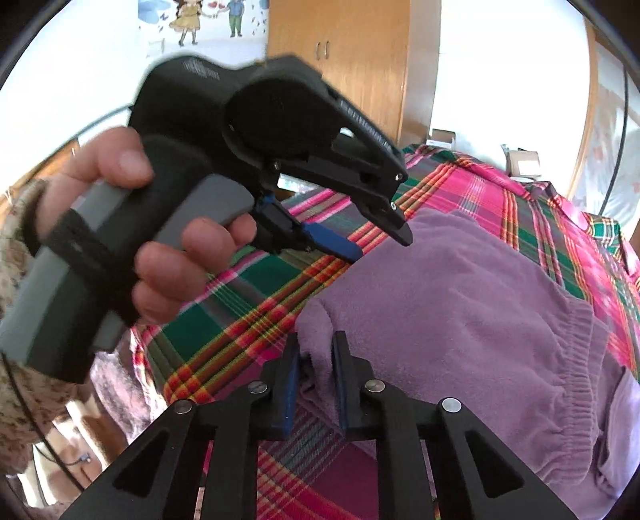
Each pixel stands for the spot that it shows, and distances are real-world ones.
straight-line distance the spot at pixel (262,151) to the spot at pixel (247,379) = 12.0 cm
depth of the spot at pixel (452,156) = 45.8 cm
depth reading for the spot at pixel (163,290) = 6.9 cm
the spot at pixel (452,156) → the spot at pixel (176,399) length = 62.4 cm
depth diff the spot at pixel (176,399) - the spot at pixel (150,139) = 5.0 cm
the spot at pixel (262,151) distance from lens = 9.1 cm
the spot at pixel (247,379) vs the spot at pixel (131,212) farther = The spot at pixel (247,379)
